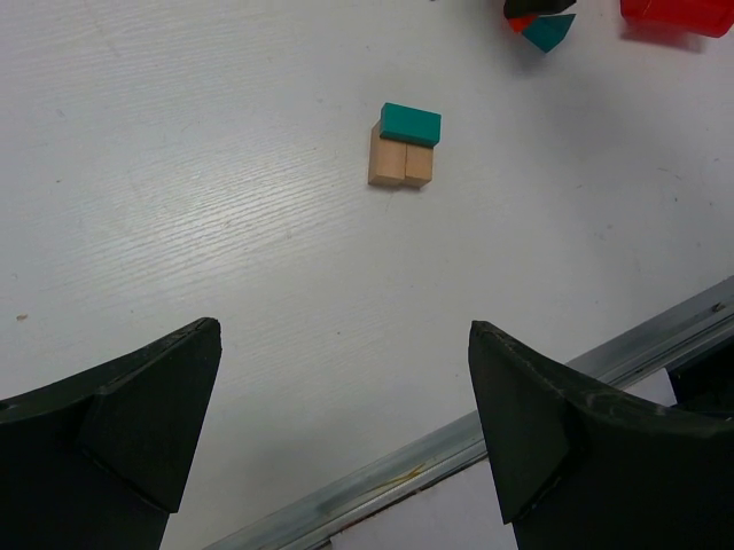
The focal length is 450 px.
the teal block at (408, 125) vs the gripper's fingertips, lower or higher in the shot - Higher
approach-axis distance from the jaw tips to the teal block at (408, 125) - 0.251 metres
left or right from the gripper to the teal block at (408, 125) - Right
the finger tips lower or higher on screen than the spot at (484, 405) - Higher
